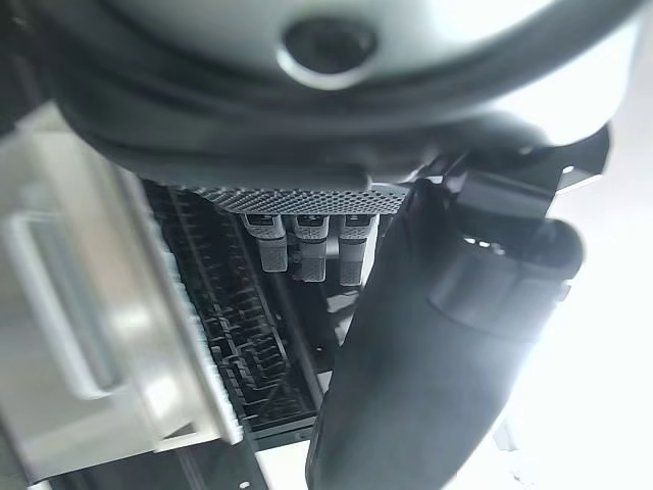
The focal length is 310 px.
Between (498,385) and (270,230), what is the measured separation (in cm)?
11.0

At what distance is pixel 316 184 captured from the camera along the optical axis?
0.07m

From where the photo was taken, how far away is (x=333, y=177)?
0.06 meters

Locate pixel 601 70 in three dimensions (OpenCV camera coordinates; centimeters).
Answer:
(3.8, -2.7, 4.4)

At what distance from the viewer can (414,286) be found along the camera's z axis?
0.07 meters

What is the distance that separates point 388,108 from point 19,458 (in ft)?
1.63

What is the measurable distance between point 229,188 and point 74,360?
0.31 metres

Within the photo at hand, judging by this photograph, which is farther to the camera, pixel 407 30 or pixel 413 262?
pixel 413 262

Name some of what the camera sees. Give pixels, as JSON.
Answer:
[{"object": "dark wire rack", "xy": [235, 346]}]

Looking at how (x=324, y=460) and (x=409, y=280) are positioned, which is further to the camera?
(x=324, y=460)

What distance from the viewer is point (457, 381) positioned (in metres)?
0.07

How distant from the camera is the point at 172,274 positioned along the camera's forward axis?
264 millimetres

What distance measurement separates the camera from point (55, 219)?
26.1 centimetres

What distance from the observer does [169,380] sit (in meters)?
0.28

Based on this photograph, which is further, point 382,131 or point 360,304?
point 360,304

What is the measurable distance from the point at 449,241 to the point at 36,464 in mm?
478

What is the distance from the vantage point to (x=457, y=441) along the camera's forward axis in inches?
3.04

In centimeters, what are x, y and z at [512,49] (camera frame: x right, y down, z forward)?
(2.3, -2.8, 4.2)
